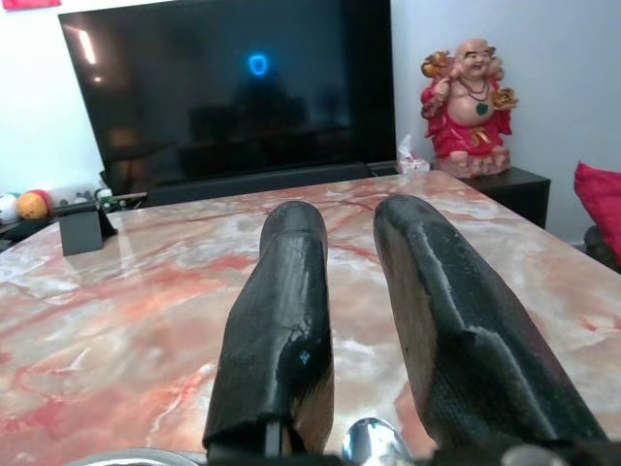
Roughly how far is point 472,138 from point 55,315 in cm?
127.3

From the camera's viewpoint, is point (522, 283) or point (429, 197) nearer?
point (522, 283)

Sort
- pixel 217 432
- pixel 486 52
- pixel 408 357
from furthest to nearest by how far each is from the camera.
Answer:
1. pixel 486 52
2. pixel 408 357
3. pixel 217 432

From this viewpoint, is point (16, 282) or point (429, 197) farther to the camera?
point (429, 197)

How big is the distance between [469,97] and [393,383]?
1221mm

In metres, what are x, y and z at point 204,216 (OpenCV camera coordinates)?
(-0.208, -0.018, 0.748)

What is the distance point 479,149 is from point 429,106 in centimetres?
23.2

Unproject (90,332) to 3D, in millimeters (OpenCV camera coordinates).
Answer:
(-229, 111, 401)

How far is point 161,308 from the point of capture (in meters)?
0.428

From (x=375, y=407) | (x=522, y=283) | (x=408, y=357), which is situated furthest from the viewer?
(x=522, y=283)

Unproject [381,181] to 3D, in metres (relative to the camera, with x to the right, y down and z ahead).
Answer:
(0.144, -0.093, 0.822)

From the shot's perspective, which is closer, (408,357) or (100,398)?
(408,357)

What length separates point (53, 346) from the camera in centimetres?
38.5

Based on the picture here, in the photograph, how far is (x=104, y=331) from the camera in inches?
15.71

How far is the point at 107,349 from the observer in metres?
0.367

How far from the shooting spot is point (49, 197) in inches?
59.64

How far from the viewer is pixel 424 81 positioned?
1.418 m

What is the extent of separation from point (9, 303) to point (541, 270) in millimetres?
629

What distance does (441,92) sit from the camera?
1.275 metres

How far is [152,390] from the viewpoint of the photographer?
30.6 cm

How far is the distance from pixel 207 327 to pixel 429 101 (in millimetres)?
1135

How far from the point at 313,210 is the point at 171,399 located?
0.867 ft

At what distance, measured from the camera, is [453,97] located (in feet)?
4.255
